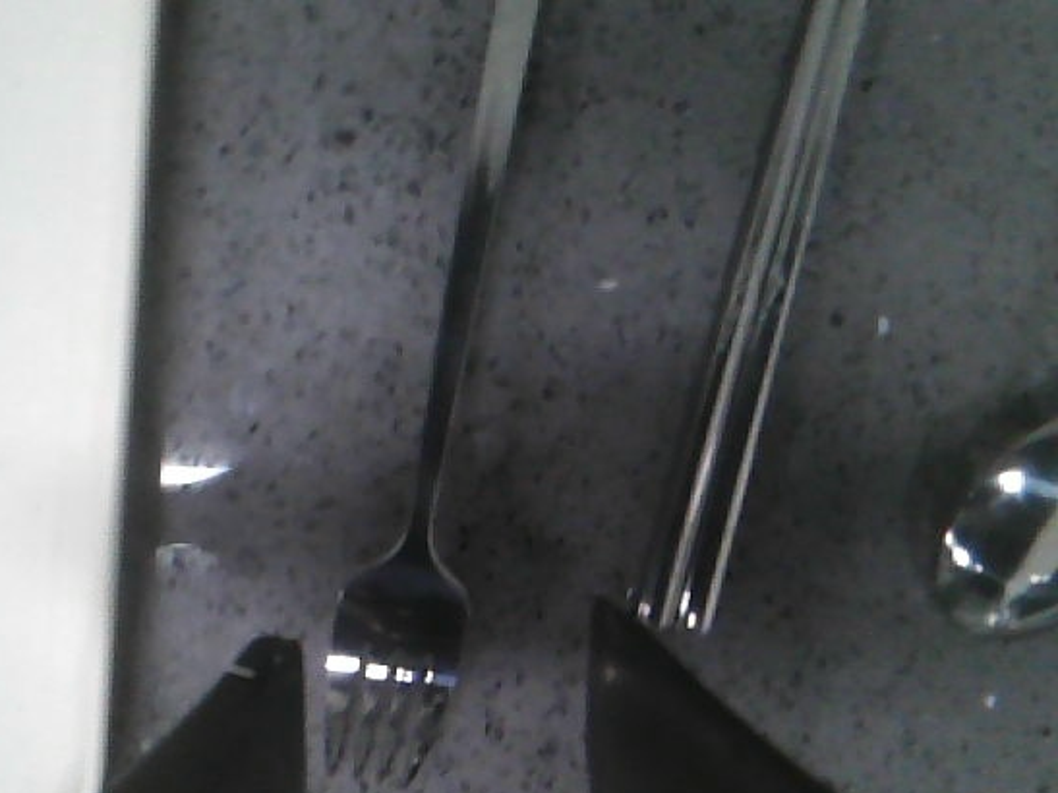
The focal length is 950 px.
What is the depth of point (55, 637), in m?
0.18
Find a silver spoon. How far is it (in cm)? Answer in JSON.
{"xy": [1000, 542], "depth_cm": 18.6}
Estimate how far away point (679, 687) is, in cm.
9.5
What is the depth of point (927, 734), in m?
0.19
